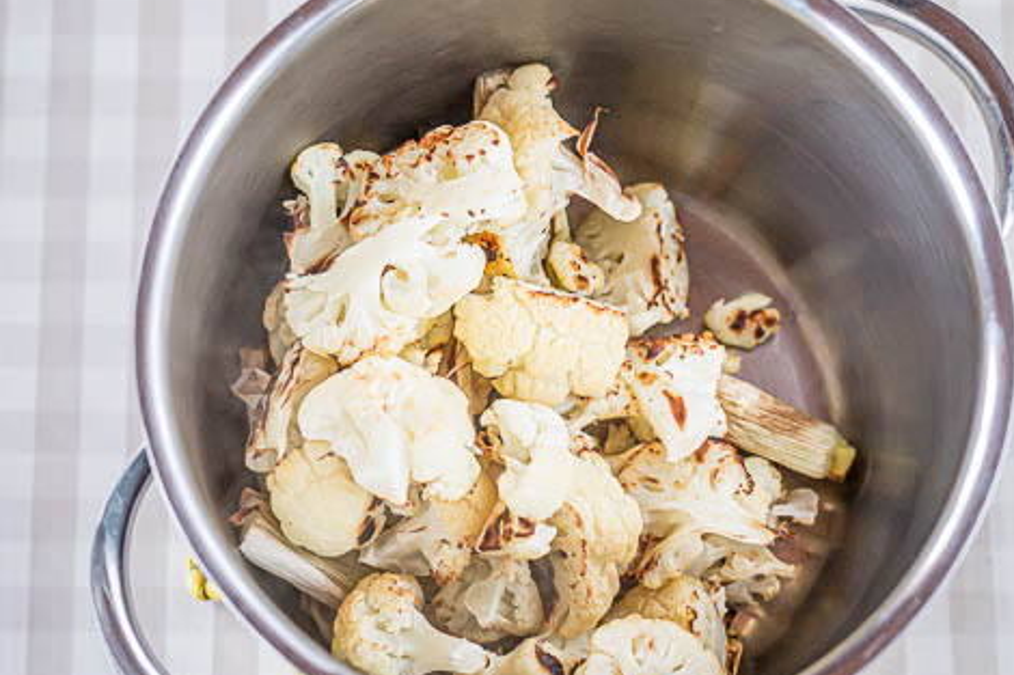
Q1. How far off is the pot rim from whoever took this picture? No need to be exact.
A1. 425 mm.

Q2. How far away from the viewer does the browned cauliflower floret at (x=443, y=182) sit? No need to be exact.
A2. 453 mm.

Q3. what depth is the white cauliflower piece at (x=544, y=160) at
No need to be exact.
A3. 462 mm.

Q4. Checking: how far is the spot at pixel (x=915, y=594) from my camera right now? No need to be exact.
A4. 404 mm.

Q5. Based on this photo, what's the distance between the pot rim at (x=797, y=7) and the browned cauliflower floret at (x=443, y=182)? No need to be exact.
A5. 96 mm.

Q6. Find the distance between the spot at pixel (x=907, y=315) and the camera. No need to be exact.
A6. 466 mm.

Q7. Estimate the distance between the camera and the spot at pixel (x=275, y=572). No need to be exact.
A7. 445 mm.

